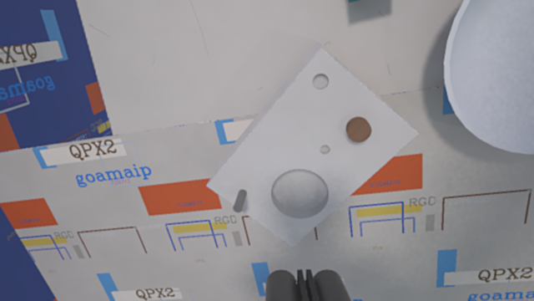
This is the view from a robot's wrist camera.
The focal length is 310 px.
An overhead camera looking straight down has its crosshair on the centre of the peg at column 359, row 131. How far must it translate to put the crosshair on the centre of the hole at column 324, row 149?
2.3 cm
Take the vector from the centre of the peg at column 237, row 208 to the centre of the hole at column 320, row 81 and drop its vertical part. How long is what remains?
9.0 cm
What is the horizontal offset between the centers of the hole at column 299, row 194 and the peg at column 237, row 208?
3.9 cm
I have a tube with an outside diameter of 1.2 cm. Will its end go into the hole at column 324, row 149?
No
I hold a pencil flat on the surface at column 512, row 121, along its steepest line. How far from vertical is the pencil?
42 degrees
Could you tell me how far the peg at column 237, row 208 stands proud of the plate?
1.8 cm
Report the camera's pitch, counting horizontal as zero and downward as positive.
65 degrees
